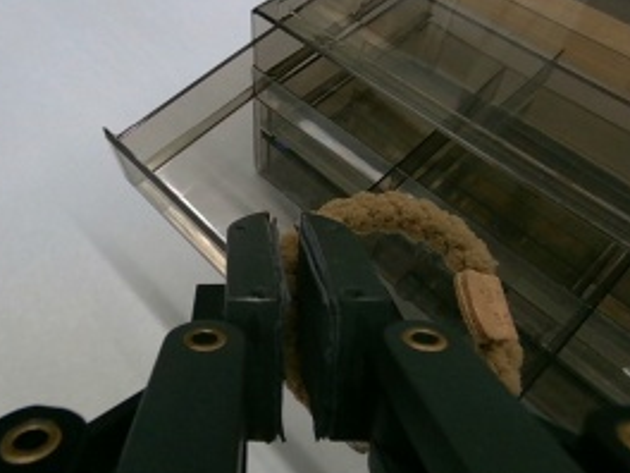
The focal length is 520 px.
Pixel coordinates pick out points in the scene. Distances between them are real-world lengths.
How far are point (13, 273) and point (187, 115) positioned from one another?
5.26 inches

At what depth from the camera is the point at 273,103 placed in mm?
213

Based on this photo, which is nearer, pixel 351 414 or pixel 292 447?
pixel 351 414

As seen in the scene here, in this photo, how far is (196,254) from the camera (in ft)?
0.849

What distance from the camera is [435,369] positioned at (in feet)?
0.214

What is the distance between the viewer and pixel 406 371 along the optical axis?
64 millimetres

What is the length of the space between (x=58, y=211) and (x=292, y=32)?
0.163 m

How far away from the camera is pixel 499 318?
0.292 feet

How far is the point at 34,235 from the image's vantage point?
25.7 cm

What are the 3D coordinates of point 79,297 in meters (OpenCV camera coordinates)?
(-0.115, 0.030, 0.242)

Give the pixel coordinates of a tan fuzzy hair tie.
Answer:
[437, 237]

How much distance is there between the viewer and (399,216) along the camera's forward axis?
0.101 m

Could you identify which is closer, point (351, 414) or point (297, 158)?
point (351, 414)

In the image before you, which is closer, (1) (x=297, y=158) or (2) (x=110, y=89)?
(1) (x=297, y=158)

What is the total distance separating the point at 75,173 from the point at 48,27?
0.142 meters

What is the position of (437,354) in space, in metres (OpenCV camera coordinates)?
(0.015, 0.015, 0.068)

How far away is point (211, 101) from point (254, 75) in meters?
0.023

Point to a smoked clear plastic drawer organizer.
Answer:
[573,91]

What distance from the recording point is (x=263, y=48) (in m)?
0.200
